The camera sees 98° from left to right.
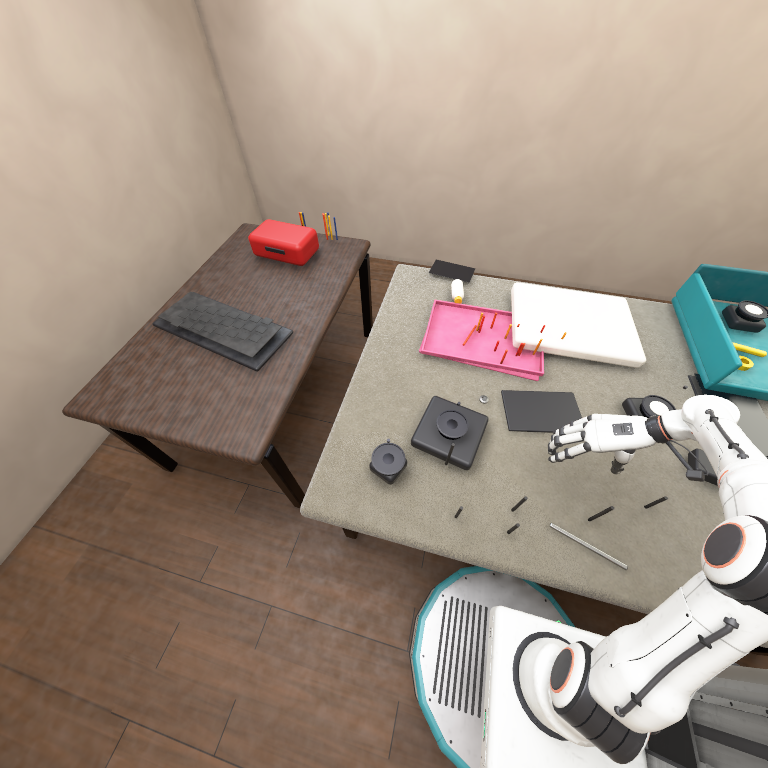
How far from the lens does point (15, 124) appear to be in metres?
1.35

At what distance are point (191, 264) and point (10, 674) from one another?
229.5cm

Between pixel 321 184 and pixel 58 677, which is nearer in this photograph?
pixel 58 677

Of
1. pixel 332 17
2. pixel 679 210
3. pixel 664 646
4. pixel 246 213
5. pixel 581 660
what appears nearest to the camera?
pixel 664 646

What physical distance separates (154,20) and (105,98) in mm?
588

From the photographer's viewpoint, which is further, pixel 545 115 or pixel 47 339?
pixel 545 115

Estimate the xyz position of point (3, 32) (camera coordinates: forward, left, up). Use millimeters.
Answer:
(1268, 1456, 1345)

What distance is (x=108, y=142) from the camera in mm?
1696

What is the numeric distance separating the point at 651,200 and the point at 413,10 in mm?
1845

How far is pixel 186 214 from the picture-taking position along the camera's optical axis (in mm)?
2246

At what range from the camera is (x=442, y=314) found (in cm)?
155.9

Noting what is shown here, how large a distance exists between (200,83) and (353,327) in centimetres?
183.2

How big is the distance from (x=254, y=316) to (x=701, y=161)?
8.938 feet

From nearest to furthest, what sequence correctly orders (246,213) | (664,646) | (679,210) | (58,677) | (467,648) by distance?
(664,646) < (467,648) < (58,677) < (679,210) < (246,213)

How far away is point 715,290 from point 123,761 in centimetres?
308.2

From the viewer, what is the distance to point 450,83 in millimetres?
1991

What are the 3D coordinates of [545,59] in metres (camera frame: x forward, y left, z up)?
(1.814, -0.883, 1.775)

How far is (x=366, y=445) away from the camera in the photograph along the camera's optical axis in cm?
118.1

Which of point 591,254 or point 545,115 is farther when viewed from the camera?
point 591,254

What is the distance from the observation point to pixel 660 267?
2.51 m

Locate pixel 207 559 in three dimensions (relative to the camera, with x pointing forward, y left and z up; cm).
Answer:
(161.7, 86.1, -85.6)

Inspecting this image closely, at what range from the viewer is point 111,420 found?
125.2 centimetres

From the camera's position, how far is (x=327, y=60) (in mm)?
2053
